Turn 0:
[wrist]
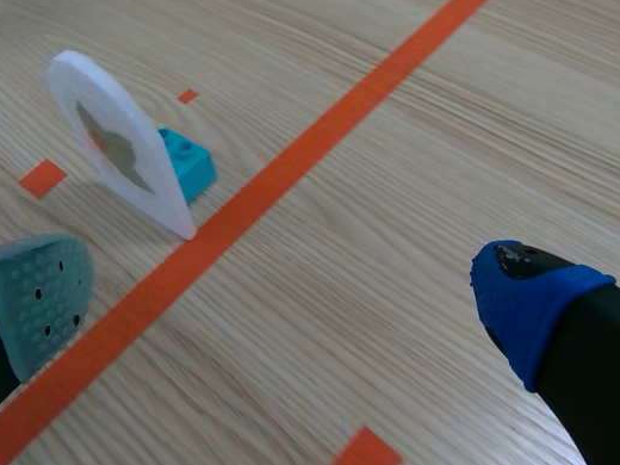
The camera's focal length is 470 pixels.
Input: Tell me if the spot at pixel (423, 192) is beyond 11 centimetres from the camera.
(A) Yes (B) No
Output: A
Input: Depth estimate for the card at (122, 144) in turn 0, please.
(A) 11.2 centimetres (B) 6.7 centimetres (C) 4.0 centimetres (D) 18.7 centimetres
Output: D
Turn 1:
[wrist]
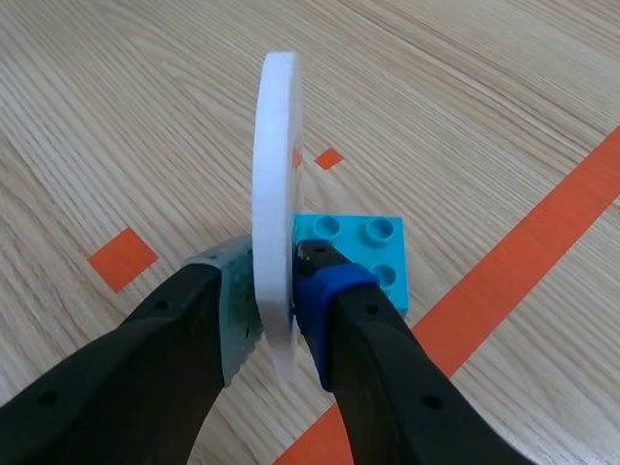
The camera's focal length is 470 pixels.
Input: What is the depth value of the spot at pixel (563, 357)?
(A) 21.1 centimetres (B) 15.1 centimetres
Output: B
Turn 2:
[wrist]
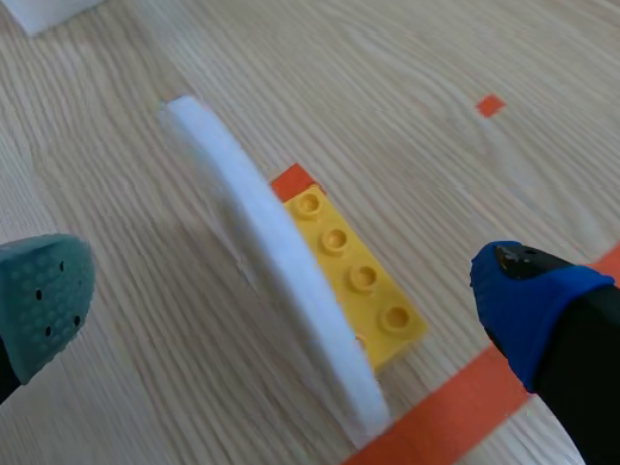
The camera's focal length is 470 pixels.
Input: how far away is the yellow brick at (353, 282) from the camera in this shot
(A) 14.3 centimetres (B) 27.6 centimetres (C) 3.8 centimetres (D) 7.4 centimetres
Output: A
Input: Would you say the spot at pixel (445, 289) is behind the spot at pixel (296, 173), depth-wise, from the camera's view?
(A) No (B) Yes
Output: A
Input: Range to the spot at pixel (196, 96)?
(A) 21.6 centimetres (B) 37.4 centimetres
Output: A
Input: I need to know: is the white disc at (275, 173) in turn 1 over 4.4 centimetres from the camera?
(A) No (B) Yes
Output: B
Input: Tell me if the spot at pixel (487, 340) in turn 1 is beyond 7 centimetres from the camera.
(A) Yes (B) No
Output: A
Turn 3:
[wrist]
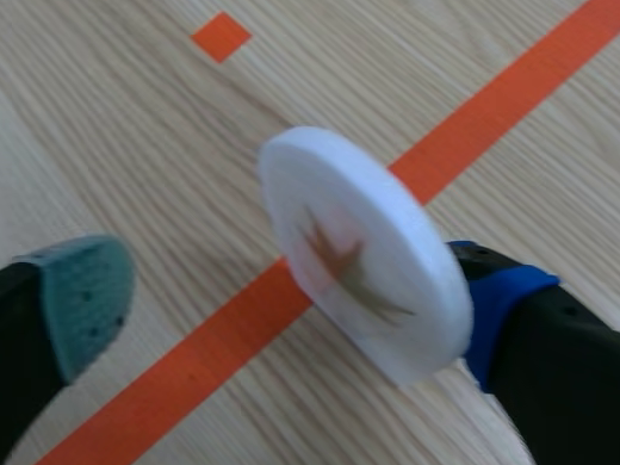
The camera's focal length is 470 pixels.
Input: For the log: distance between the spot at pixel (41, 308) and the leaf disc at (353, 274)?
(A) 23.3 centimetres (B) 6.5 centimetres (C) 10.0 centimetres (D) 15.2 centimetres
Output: B
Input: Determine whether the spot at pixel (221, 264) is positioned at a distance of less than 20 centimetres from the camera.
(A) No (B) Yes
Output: B
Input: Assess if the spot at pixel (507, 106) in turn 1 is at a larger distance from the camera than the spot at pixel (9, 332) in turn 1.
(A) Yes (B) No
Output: A
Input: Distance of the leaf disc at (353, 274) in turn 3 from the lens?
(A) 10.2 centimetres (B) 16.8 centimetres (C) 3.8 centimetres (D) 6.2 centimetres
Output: A
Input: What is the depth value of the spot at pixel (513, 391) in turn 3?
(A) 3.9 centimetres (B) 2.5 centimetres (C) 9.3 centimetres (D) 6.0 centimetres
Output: C
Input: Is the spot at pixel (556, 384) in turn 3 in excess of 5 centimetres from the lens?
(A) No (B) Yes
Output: B
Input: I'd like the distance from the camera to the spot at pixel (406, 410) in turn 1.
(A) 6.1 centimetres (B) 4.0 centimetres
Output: A
